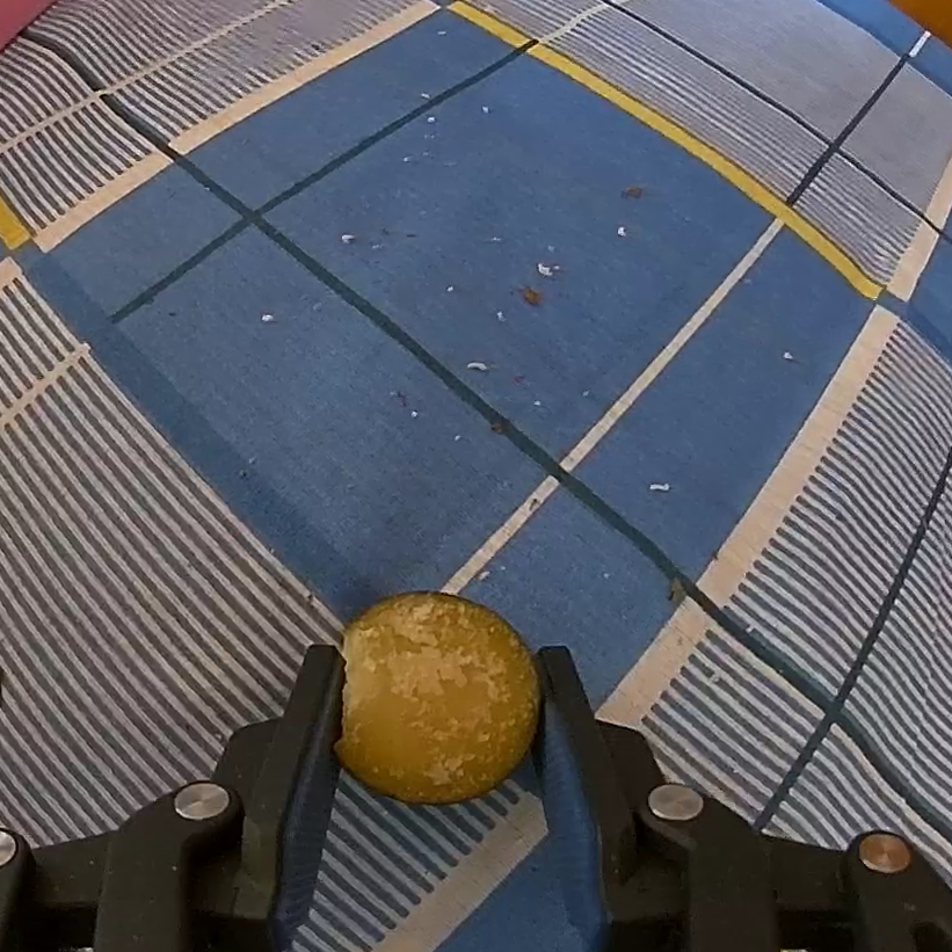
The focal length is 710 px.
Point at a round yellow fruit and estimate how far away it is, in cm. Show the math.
Pixel: (441, 693)
Edge pixels: (343, 692), (538, 704)
Apparent size = √((538 − 343)² + (704 − 692)²) = 195 px
Real size ≈ 2.9 cm
Depth = focal length × real size / apparent size = 710 × 2.9 / 195 = 10.6 cm
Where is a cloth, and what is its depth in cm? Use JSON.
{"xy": [460, 208], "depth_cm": 16.8}
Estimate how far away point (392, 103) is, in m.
0.182
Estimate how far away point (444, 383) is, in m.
0.150
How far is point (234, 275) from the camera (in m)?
0.156
